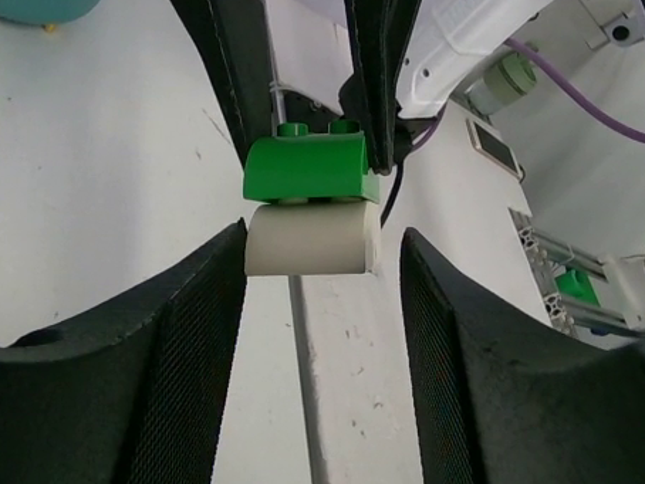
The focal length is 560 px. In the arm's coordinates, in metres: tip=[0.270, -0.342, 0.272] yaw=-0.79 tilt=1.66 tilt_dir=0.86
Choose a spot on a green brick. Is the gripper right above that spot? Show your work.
Green brick: pixel (306, 168)
Where the gripper would land: (321, 235)
Offset right in the picture ≈ -0.013 m
Offset up in the picture ≈ 0.010 m
Picture right, in the arm's axes = (cos(yaw), sin(yaw)) = (cos(-0.79), sin(-0.79)) = (0.704, -0.710)
Picture up, in the arm's axes = (-sin(yaw), cos(yaw)) = (0.710, 0.704)
Move = offset right × picture right + offset up × picture up = -0.013 × (0.704, -0.710) + 0.010 × (0.710, 0.704) = (-0.002, 0.016) m
Target = tip + move = (0.270, -0.342) + (-0.002, 0.016) = (0.268, -0.326) m
Distance to move = √((-0.002)² + 0.016²) = 0.016 m
Lined up (within 0.02 m)? 0.016 < 0.02, so yes
